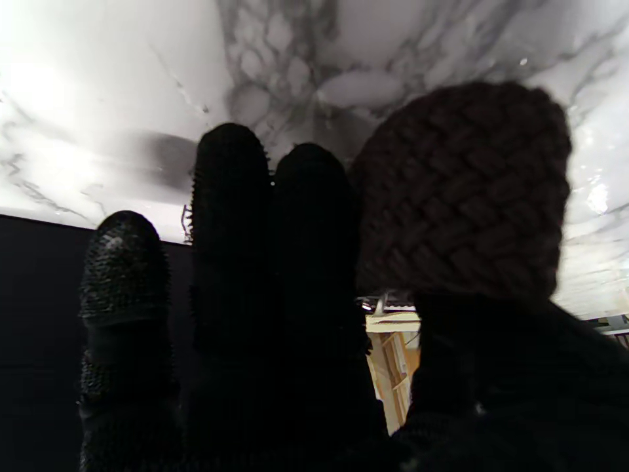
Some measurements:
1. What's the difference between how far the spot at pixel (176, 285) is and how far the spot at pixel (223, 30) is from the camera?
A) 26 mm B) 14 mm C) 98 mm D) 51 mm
C)
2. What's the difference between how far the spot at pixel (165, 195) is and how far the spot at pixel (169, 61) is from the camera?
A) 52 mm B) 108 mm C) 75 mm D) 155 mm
A)
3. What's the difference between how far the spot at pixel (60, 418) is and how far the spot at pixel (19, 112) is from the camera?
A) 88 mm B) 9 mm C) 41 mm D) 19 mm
C)
